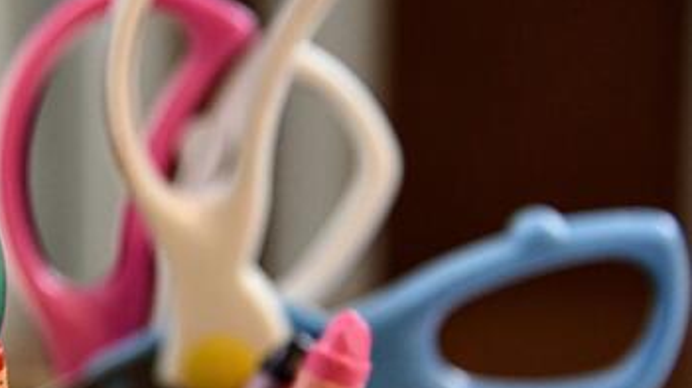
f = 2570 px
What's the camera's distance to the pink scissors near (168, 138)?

Around 42 centimeters.

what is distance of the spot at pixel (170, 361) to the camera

Around 40 centimeters.

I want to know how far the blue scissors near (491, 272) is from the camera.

Around 40 centimeters.

